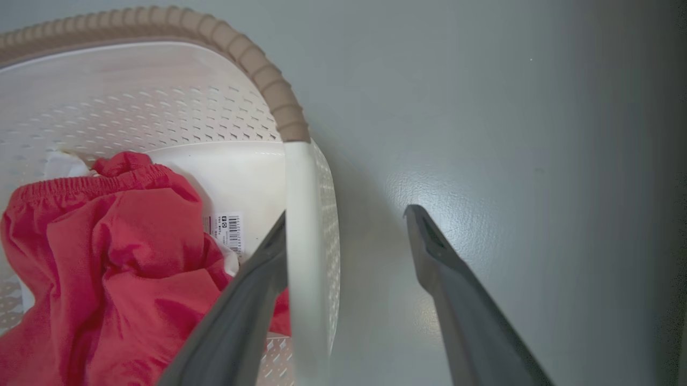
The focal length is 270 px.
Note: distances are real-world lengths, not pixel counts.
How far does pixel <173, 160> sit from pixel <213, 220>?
around 2.5 inches
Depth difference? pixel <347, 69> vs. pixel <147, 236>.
around 2.2 inches
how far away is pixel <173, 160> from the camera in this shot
around 9.0 inches
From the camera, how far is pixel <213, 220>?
around 8.8 inches
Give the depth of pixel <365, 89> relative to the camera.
around 8.9 inches
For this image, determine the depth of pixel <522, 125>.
around 8.0 inches
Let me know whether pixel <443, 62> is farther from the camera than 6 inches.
yes
